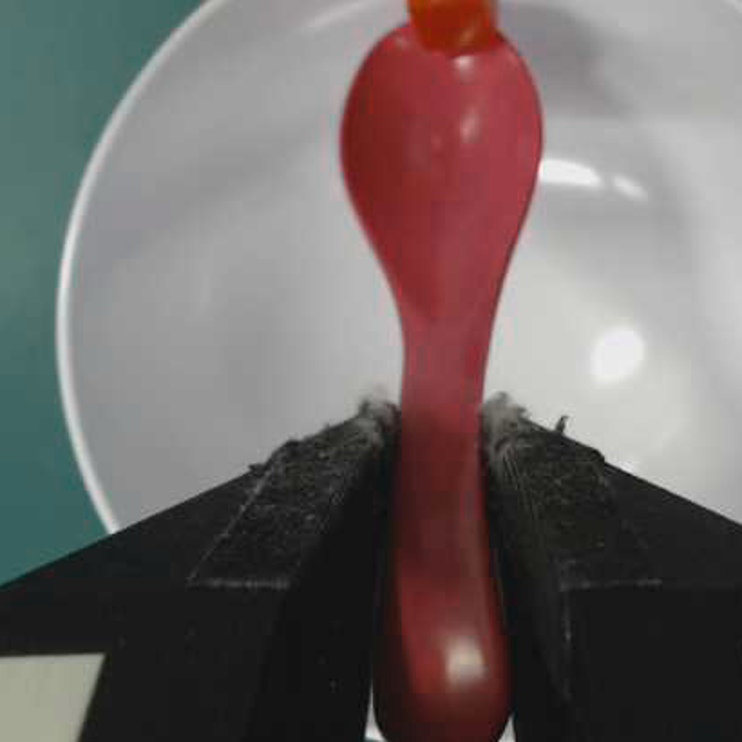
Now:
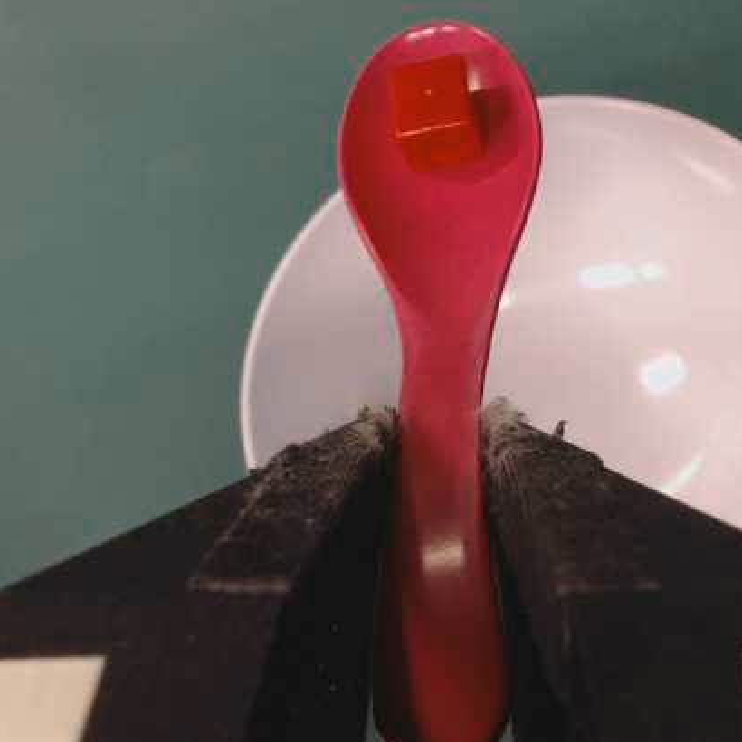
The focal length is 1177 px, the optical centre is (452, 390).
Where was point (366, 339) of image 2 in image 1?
[229, 224]
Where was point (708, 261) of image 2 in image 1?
[686, 133]
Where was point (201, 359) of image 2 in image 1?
[18, 185]
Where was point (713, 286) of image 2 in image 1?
[690, 164]
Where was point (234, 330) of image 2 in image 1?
[57, 145]
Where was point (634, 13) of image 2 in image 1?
out of view
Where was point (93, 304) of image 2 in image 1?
out of view
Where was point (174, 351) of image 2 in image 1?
out of view
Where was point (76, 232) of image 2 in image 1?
out of view
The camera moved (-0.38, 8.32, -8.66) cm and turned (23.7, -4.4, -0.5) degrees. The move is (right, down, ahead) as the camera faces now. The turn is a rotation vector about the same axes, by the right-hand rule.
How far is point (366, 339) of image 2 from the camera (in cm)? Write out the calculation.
In image 1: (229, 224)
Lens distortion: small
Corrected for the turn = (229, 224) rotated by (-23.7, 4.4, 0.5) degrees = (317, 718)
Disparity in y = 718 - 339 = 379 px
Pixels from centre = 718 - 390 = 328 px
Depth = (focal length * move down - pixels from centre * move ahead) / disparity = (1177 * 8.32 - 328 * (-8.66)) / 379 = (9792.64 - (-2840.48)) / 379 = 12633.12 / 379 = 33.3 cm
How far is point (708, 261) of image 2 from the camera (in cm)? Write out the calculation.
In image 1: (686, 133)
Lens distortion: small
Corrected for the turn = (686, 133) rotated by (-23.7, 4.4, 0.5) degrees = (782, 630)
Disparity in y = 630 - 261 = 369 px
Pixels from centre = 630 - 390 = 240 px
Depth = (focal length * move down - pixels from centre * move ahead) / disparity = (1177 * 8.32 - 240 * (-8.66)) / 369 = (9792.64 - (-2078.4)) / 369 = 11871.04 / 369 = 32.2 cm
